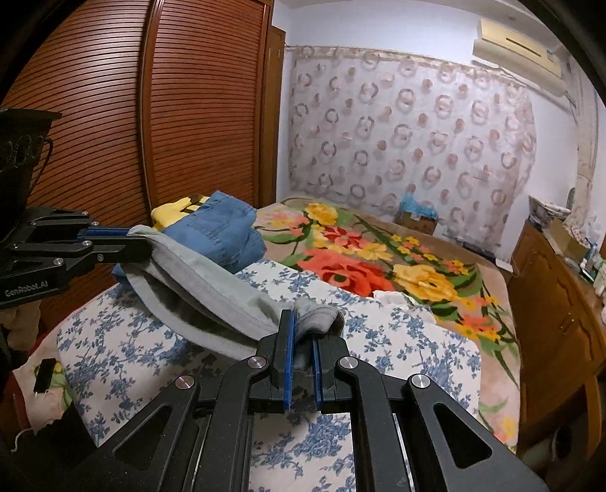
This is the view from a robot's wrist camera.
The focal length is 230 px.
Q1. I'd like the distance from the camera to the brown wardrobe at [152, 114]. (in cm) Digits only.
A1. 59.9

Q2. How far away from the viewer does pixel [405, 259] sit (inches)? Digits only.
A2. 40.2

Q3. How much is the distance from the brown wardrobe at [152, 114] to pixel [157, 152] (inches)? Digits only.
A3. 6.1

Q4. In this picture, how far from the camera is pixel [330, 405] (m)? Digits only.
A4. 0.069

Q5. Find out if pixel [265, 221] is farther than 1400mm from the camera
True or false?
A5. False

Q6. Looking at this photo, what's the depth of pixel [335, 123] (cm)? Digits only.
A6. 178.0

